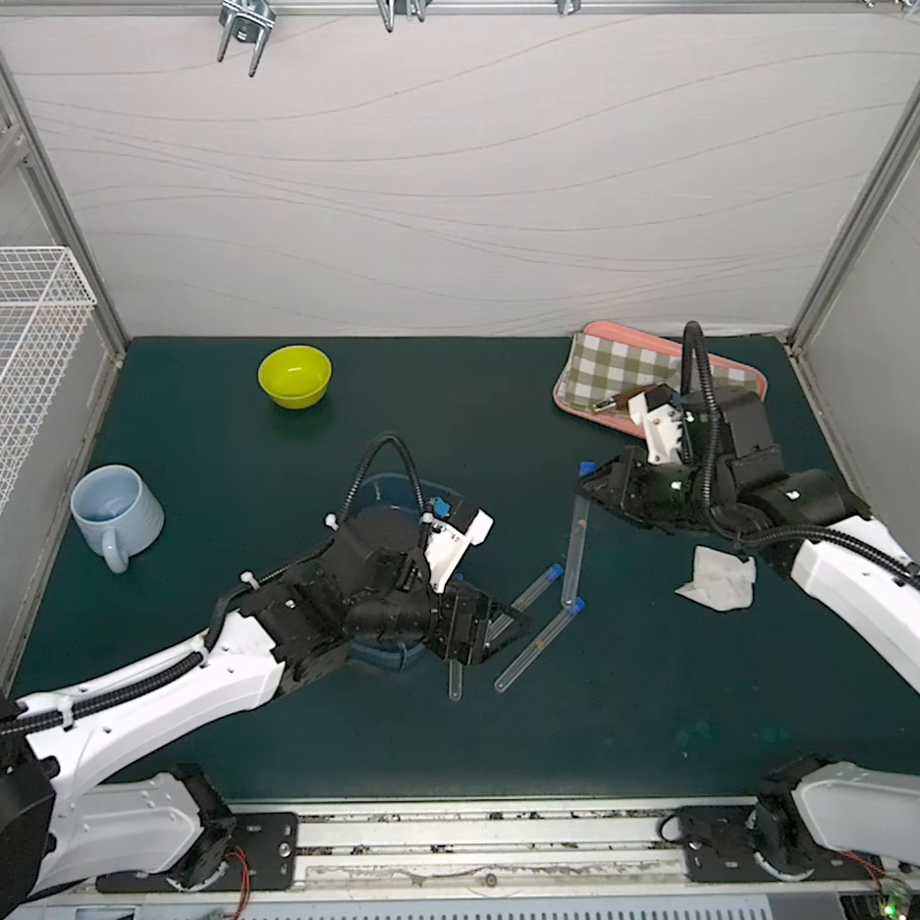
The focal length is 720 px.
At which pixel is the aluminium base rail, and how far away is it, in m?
(343, 852), 0.764 m
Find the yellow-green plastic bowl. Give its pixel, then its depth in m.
(293, 376), 1.146 m
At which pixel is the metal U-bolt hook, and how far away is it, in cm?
(246, 15), 80.8 cm
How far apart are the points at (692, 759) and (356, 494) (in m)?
0.526
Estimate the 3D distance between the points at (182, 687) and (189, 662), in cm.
2.1
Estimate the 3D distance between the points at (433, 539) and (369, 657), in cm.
24.0
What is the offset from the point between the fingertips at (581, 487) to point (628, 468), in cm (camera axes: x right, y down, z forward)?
2.4, -3.0, -10.5
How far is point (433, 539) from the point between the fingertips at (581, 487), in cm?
19.8
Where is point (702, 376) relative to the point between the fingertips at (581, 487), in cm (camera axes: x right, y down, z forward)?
6.3, -11.6, -19.2
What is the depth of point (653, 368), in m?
1.193
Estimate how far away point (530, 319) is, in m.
1.223
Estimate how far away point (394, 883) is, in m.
0.741
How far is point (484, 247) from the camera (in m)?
1.154
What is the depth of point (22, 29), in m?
0.876
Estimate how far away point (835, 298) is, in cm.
118.1
